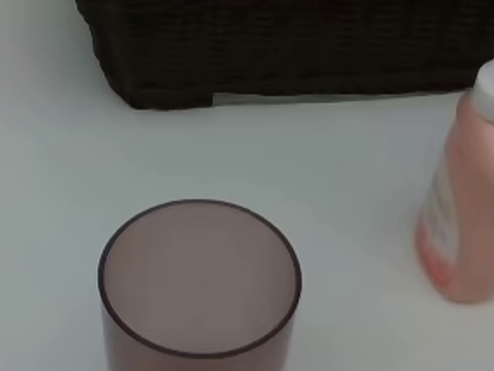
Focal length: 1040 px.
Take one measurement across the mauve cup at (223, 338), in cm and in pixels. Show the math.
Real span ≈ 6.2 cm
Endpoints: (105, 338), (289, 338)
Apparent span = 289 - 105 = 184 px
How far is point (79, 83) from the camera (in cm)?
56.4
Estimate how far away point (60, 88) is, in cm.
56.1
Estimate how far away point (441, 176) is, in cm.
45.2
